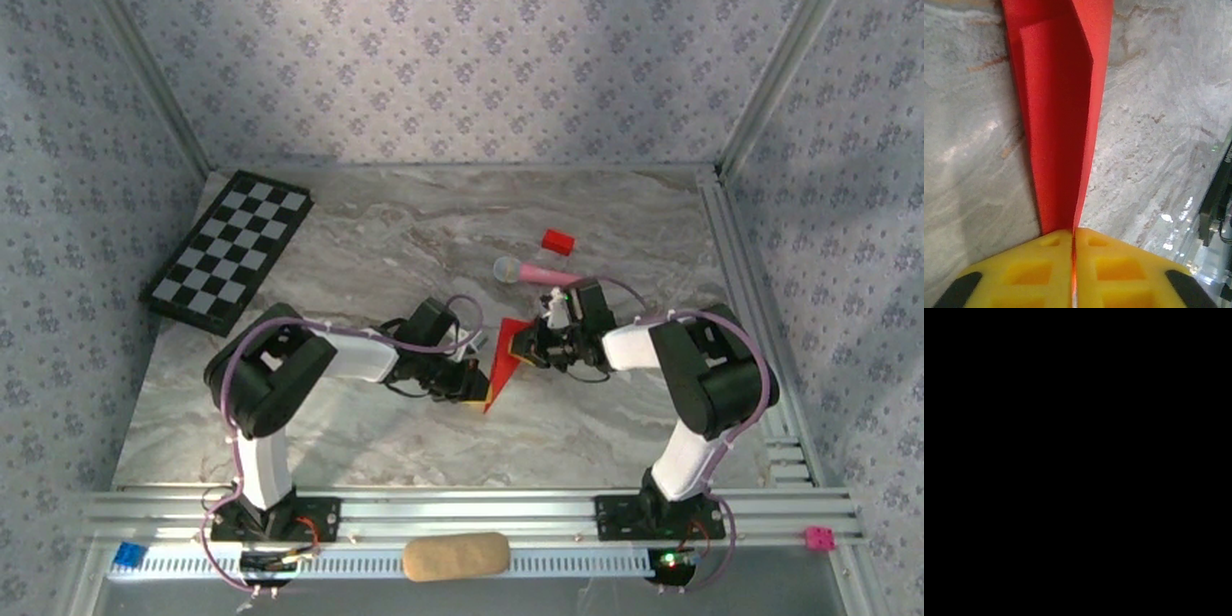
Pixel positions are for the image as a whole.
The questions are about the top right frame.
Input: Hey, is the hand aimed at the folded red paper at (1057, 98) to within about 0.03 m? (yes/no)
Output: No.
